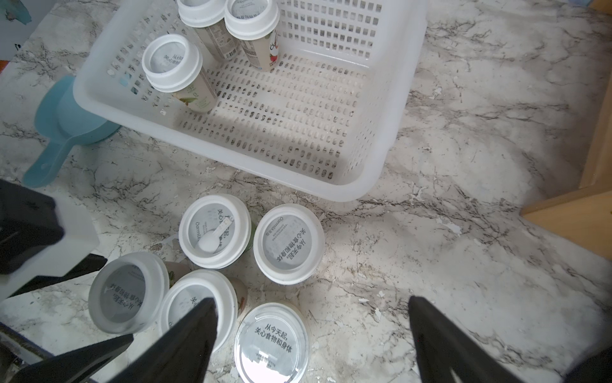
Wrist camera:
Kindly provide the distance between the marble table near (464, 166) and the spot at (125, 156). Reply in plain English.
Roughly 0.494 m.
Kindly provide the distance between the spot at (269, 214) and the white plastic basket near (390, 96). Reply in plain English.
Roughly 0.159 m.
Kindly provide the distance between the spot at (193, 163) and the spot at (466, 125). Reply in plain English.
Roughly 0.397 m.
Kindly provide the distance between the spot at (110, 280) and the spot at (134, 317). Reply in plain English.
Roughly 0.042 m.
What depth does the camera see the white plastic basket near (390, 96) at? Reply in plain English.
Maybe 0.208 m.
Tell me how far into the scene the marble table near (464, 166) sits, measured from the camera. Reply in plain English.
About 0.287 m from the camera.
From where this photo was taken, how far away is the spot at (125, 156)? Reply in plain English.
Estimated at 0.330 m.
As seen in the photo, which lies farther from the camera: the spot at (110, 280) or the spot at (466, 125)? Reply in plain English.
I think the spot at (466, 125).
